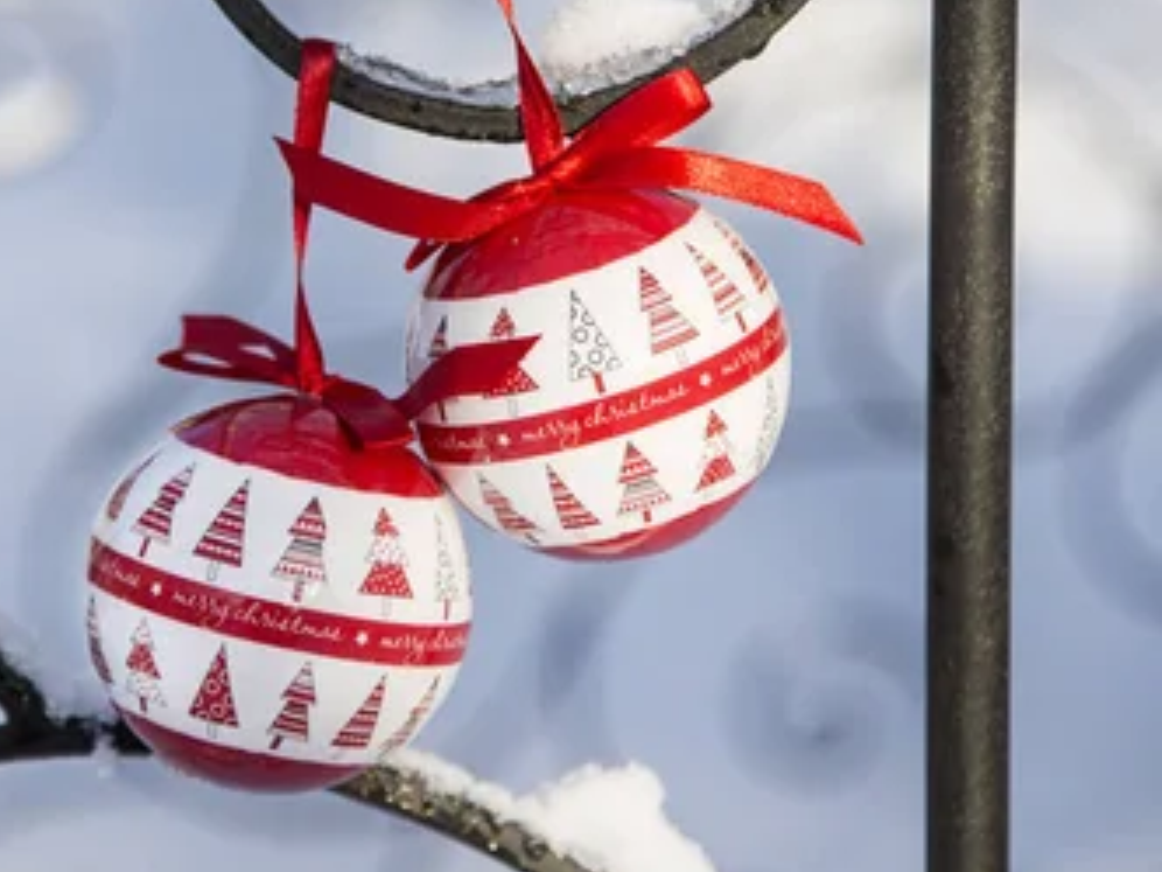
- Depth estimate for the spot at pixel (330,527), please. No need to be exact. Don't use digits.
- Seven hundred millimetres
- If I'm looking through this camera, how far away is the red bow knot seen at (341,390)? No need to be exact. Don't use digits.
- Seven hundred thirty-one millimetres
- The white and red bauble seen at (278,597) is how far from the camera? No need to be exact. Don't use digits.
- Six hundred ninety-eight millimetres
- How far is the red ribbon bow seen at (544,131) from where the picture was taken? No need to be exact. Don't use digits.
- Seven hundred fourteen millimetres
